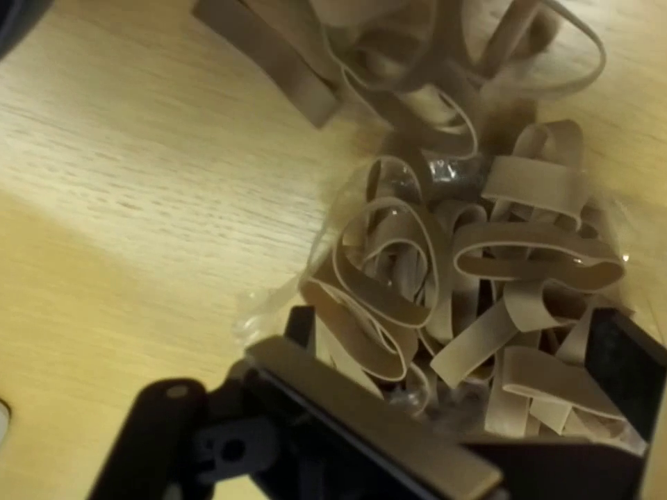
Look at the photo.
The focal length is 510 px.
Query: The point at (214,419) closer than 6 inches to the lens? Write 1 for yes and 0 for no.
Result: 1
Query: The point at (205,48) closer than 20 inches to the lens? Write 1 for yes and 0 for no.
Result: 1
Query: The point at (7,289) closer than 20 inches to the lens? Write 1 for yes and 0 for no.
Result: 1
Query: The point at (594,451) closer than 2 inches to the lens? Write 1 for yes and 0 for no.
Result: 0
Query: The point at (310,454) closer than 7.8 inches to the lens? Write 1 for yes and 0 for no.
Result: 1
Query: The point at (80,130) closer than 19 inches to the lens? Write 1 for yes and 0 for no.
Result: 1
